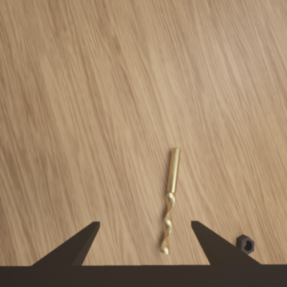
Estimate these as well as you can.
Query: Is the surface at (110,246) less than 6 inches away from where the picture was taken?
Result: nope
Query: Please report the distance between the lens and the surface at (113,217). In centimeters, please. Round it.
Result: Approximately 21 centimeters.
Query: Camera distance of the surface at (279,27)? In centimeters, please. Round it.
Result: The surface at (279,27) sits about 32 centimeters away.
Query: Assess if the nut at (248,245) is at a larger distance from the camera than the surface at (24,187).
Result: yep
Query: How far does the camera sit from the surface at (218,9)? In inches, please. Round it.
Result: It's 12 inches away.
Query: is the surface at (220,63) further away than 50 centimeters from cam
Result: nope
